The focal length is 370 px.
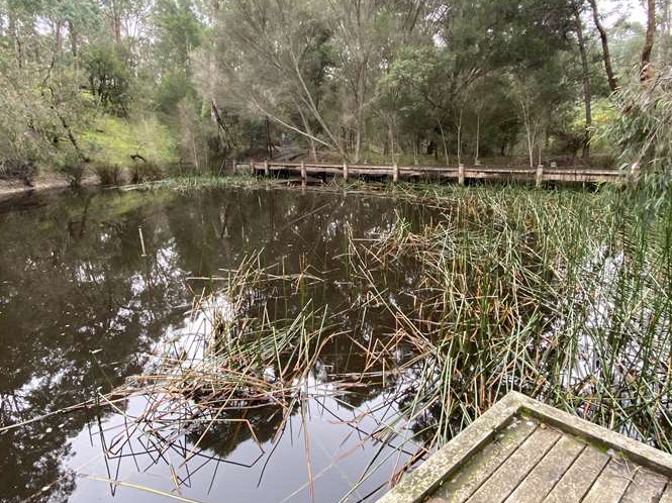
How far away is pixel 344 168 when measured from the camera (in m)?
13.4

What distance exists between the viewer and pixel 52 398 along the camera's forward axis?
8.13ft

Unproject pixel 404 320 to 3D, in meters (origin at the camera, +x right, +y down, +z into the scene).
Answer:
(0.59, 0.59, 3.30)

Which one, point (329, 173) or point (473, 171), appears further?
point (329, 173)

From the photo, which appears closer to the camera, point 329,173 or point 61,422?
point 61,422

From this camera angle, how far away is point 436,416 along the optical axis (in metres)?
2.24

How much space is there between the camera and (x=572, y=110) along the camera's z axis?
14.3 metres

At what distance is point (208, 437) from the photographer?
2143mm

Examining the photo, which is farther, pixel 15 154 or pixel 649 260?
pixel 15 154

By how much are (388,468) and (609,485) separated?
3.17ft

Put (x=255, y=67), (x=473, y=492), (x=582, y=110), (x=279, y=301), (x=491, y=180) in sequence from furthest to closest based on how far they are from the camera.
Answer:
1. (x=582, y=110)
2. (x=255, y=67)
3. (x=491, y=180)
4. (x=279, y=301)
5. (x=473, y=492)

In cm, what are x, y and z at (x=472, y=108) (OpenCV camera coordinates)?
(488, -518, 1346)

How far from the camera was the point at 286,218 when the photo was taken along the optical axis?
8312 millimetres

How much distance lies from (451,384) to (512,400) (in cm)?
61

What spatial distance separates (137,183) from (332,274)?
14067 mm

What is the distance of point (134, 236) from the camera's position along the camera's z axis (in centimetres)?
691

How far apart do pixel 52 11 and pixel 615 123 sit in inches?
893

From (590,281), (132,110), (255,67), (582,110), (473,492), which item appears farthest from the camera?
(132,110)

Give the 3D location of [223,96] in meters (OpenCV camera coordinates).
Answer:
(-4.86, -6.70, 15.43)

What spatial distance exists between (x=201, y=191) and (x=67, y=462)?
12288 millimetres

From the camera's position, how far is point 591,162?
13.3m

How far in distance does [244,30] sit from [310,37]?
2.93 meters

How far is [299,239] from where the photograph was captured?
6330mm
